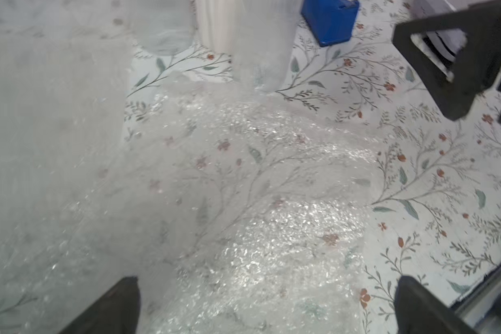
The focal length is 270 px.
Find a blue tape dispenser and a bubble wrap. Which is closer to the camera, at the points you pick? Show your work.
Blue tape dispenser: at (329, 11), depth ~ 40.9 cm
Bubble wrap: at (226, 210), depth ~ 31.1 cm
Depths: 31.1 < 40.9
Closer to the camera: bubble wrap
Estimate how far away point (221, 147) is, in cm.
34.5
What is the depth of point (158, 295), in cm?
26.8
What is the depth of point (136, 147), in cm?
33.0
